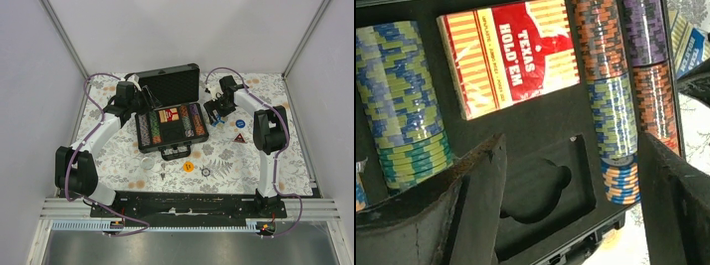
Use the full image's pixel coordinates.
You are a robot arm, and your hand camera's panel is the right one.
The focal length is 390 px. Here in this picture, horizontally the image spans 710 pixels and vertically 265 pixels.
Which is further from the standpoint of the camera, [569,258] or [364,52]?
[569,258]

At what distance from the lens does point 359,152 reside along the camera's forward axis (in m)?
0.232

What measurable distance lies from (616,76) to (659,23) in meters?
0.067

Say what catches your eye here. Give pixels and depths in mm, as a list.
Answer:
- red deck [512,52]: 259 mm

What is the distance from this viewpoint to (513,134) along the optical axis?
276mm

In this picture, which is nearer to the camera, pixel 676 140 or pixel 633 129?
pixel 633 129

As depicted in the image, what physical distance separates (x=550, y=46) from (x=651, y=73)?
0.341 ft

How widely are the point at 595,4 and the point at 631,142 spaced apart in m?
0.114

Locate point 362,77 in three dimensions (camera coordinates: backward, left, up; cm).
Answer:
(-22.0, 9.2, 3.0)

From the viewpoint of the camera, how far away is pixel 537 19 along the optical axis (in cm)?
26.5

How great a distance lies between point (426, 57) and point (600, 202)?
0.595 ft

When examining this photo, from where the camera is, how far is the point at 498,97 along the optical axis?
259 millimetres

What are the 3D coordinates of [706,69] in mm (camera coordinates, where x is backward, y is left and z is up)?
(-353, -166, 59)

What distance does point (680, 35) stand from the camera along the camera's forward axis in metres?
0.399

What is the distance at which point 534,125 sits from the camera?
0.930 ft

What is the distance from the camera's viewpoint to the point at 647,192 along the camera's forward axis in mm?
125

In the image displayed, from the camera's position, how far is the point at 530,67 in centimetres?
26.7

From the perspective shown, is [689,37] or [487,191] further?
[689,37]
